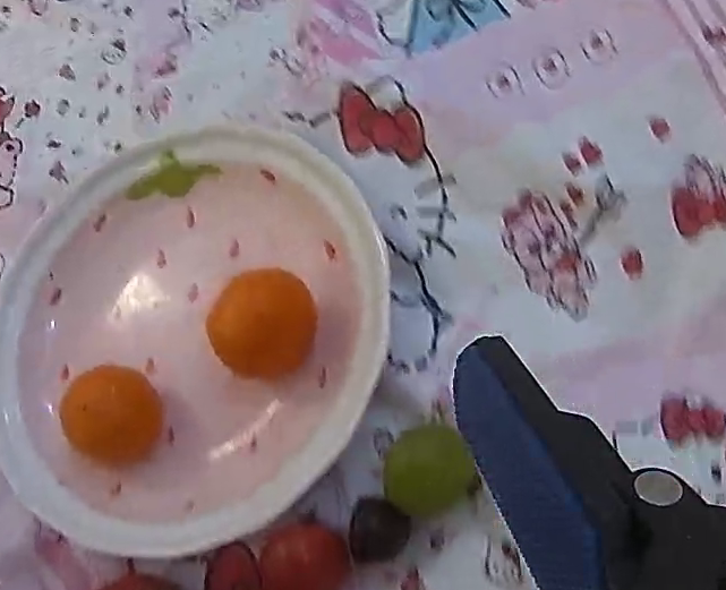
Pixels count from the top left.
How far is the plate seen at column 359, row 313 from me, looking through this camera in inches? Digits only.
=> 10.9
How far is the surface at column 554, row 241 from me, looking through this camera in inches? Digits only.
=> 10.3
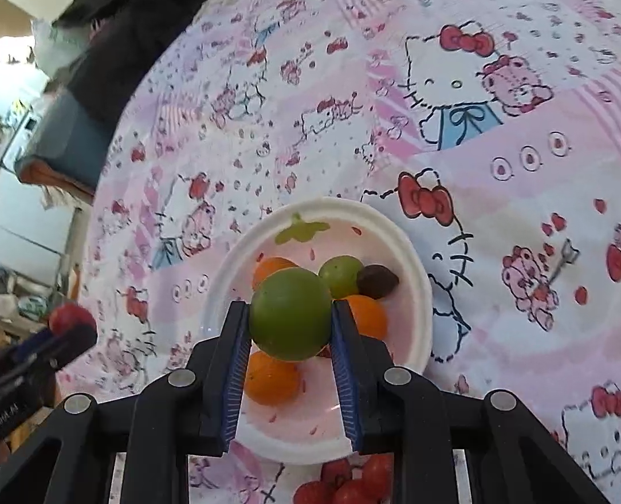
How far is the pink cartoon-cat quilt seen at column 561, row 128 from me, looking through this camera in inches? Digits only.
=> 7.0
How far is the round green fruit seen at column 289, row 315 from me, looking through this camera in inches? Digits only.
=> 4.3
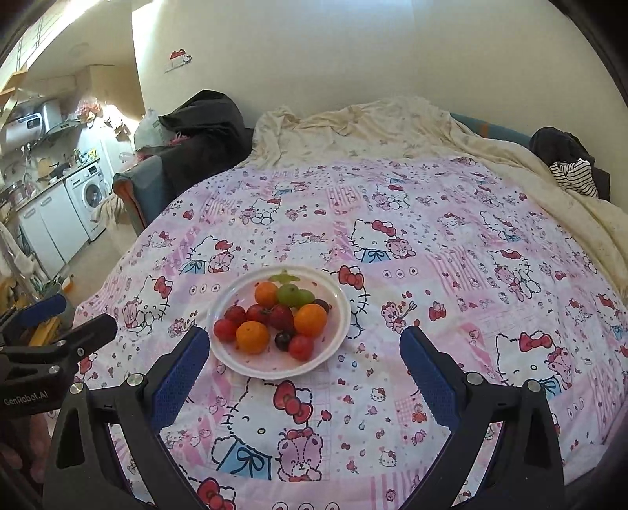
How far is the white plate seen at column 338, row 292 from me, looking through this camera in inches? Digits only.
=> 13.6
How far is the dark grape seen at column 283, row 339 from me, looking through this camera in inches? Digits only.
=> 11.7
